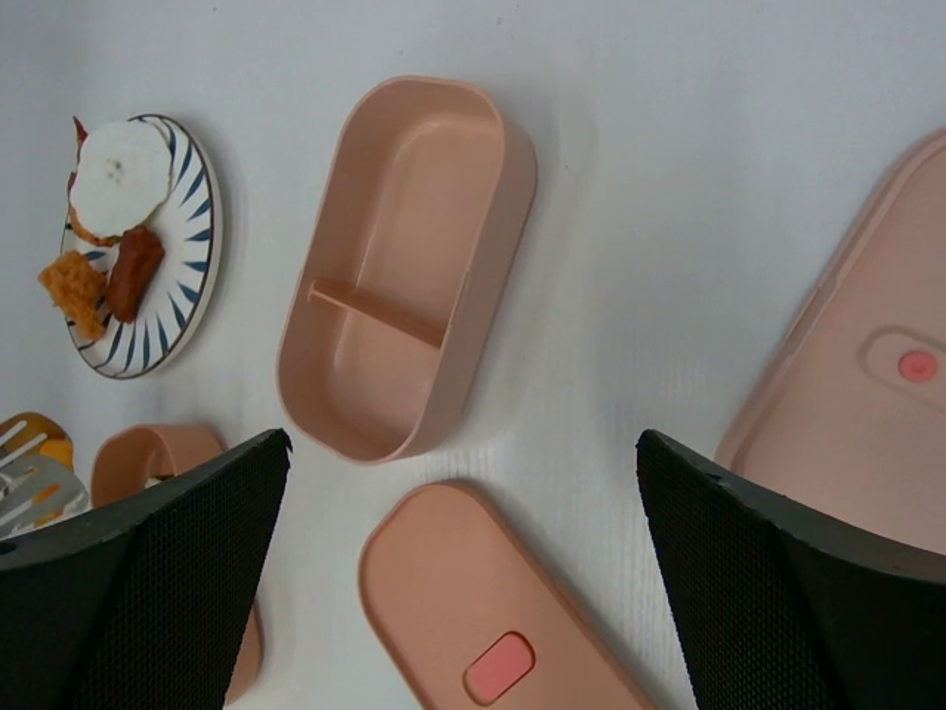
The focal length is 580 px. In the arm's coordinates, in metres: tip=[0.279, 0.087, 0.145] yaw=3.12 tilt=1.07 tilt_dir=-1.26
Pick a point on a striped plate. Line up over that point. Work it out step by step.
Striped plate: at (136, 348)
Where the gripper would land: (609, 431)
Error right in the picture ≈ -0.365 m
Error up in the picture ≈ 0.057 m
Picture right, in the arm's axes = (cos(yaw), sin(yaw)) = (cos(3.12), sin(3.12)) = (-1.000, 0.022)
Picture up, in the arm's axes = (-sin(yaw), cos(yaw)) = (-0.022, -1.000)
Move = error right * picture right + error up * picture up = -0.365 * (-1.000, 0.022) + 0.057 * (-0.022, -1.000) = (0.364, -0.065) m
Target = tip + move = (0.279, 0.087) + (0.364, -0.065) = (0.643, 0.022) m
Distance to move = sqrt(0.364^2 + (-0.065)^2) = 0.370 m
Lined up already (within 0.02 m)? 0.370 >= 0.02, so no
